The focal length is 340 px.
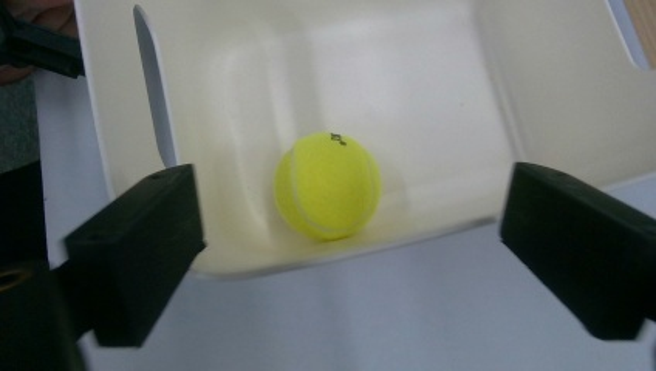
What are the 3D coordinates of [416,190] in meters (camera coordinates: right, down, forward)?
(0.067, 0.004, 0.252)

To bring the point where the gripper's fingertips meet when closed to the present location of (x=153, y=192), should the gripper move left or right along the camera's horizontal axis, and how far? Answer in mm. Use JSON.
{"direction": "left", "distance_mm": 48}

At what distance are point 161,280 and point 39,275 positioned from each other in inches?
0.85

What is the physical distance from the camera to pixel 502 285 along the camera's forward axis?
0.249m

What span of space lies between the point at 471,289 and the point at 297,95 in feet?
0.644

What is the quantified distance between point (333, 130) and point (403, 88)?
6.7cm

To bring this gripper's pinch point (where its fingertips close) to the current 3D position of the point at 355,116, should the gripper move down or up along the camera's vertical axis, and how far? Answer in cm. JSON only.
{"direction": "up", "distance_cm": 6.0}

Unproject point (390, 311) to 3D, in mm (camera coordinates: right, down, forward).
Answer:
(45, 91, 240)

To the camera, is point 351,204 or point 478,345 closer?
point 351,204

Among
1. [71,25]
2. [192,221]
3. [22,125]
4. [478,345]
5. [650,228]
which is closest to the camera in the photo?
[650,228]

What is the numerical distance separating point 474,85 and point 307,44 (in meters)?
0.139

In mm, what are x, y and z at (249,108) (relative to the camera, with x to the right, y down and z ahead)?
(-60, -59, 258)

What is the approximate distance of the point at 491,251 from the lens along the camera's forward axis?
9.95 inches

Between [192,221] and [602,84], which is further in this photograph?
[602,84]

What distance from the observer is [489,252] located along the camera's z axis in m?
0.252

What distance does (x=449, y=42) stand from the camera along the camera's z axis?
277mm

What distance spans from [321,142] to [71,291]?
0.526 feet

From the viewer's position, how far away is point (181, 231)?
0.082 meters

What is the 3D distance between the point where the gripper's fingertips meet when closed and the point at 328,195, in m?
0.092

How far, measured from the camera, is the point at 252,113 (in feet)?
0.845

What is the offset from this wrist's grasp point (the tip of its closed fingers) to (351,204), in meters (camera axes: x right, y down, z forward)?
(0.006, 0.005, 0.093)

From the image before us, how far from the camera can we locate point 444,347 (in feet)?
0.781

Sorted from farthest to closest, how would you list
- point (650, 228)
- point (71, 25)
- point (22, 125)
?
point (22, 125) > point (71, 25) > point (650, 228)

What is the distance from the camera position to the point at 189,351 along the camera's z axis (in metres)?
0.228

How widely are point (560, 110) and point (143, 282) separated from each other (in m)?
0.273

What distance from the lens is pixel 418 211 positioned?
249mm

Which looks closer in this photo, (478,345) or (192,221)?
(192,221)
